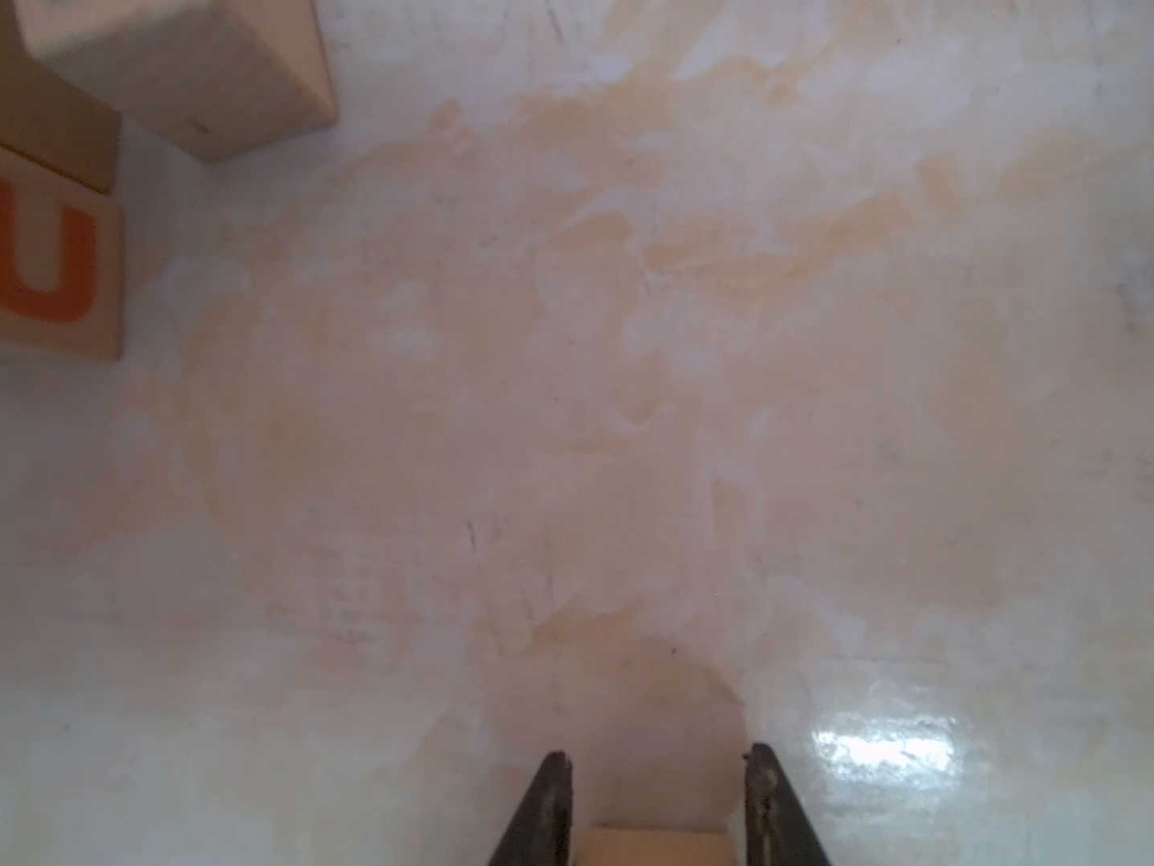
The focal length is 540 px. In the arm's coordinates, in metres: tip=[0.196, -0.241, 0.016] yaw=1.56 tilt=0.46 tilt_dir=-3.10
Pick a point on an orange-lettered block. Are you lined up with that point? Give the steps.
Orange-lettered block: pixel (33, 234)
Going straight down, the gripper lands at: (646, 755)
Offset right in the image ≈ -0.102 m
Offset up in the image ≈ 0.088 m
Image right, in the arm's axes = (cos(yaw), sin(yaw)) = (cos(1.56), sin(1.56)) = (0.011, 1.000)
Image up, in the arm's axes = (-sin(yaw), cos(yaw)) = (-1.000, 0.011)
Move = offset right × image right + offset up × image up = -0.102 × (0.011, 1.000) + 0.088 × (-1.000, 0.011) = (-0.089, -0.101) m
Target = tip + move = (0.196, -0.241) + (-0.089, -0.101) = (0.107, -0.342) m
Length of the move = √((-0.089)² + (-0.101)²) = 0.135 m
Lined up (within 0.02 m)? 0.135 ≥ 0.02, so no
